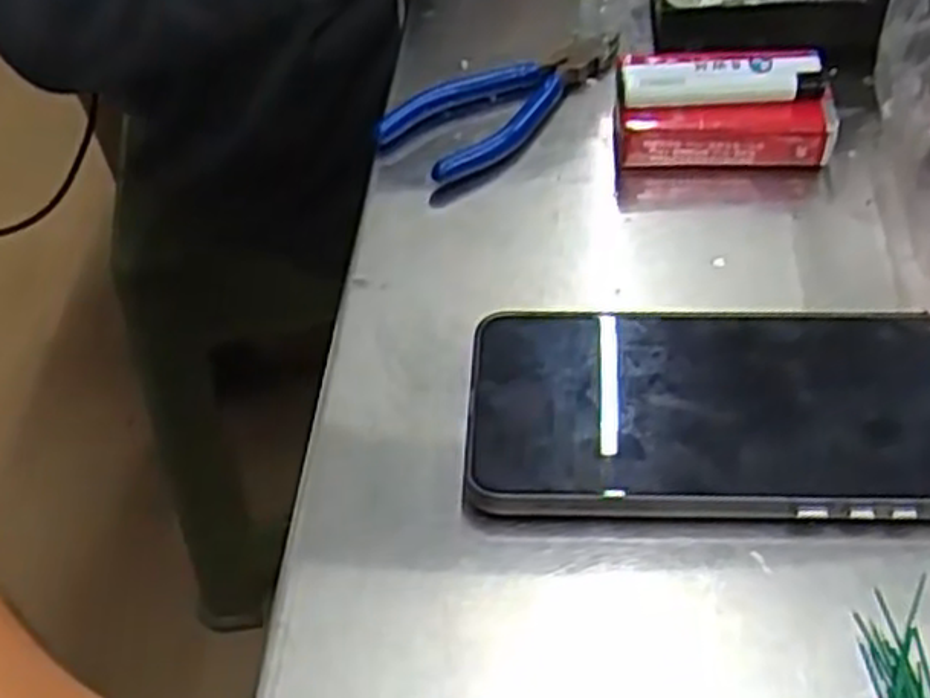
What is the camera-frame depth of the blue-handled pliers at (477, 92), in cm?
44.7
